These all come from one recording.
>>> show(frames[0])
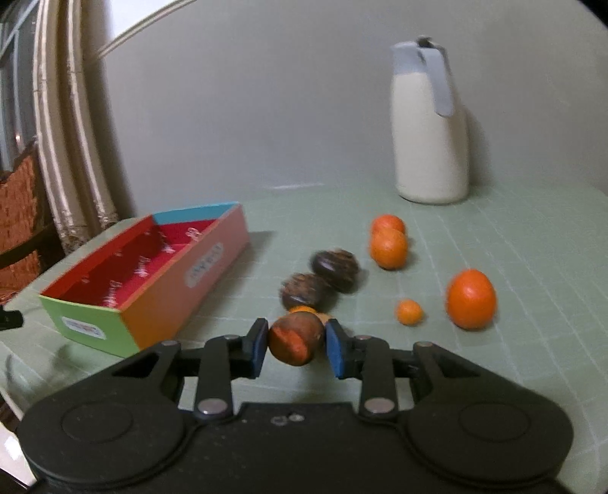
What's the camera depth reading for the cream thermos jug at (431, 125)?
around 14.2in
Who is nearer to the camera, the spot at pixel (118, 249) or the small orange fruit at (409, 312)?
the small orange fruit at (409, 312)
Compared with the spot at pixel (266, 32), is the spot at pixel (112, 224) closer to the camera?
no
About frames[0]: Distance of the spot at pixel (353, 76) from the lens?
around 18.7in
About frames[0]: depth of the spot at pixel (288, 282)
around 9.6in
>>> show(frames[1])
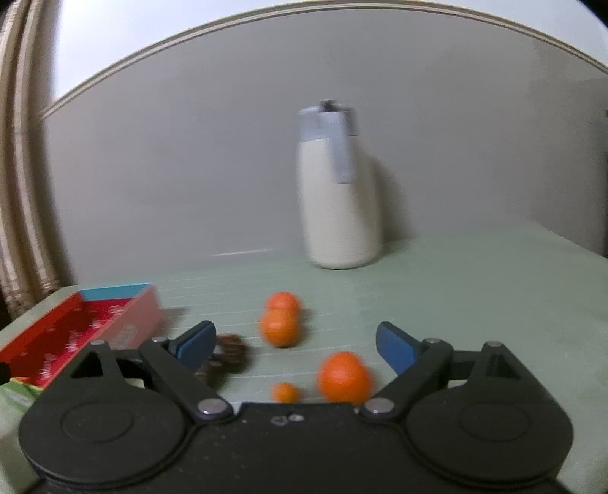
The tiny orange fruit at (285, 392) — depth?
around 8.2in
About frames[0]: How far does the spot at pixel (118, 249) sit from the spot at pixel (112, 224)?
around 19.5in
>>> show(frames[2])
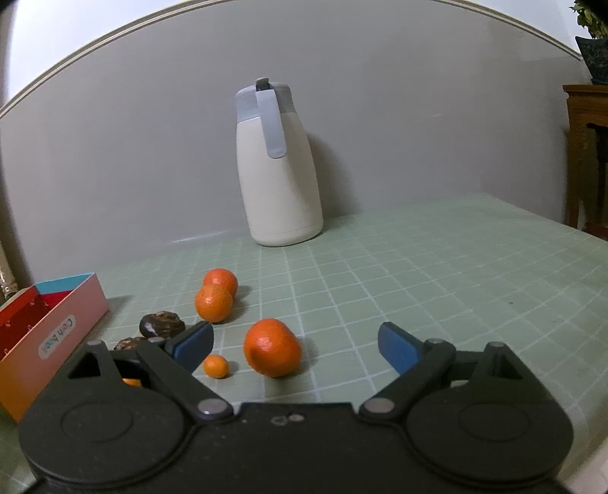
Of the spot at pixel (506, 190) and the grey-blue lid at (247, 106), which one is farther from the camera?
the spot at pixel (506, 190)
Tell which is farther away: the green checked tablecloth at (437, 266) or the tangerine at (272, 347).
the green checked tablecloth
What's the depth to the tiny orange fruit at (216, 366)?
around 8.0in
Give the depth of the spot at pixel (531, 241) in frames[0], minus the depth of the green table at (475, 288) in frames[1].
-2.2in
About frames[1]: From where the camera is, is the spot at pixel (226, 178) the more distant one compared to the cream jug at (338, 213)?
yes
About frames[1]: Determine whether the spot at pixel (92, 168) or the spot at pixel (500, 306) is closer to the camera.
the spot at pixel (500, 306)
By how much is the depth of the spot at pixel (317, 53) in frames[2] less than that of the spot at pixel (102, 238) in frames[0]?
4.2in
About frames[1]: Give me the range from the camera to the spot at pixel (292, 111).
around 20.7in
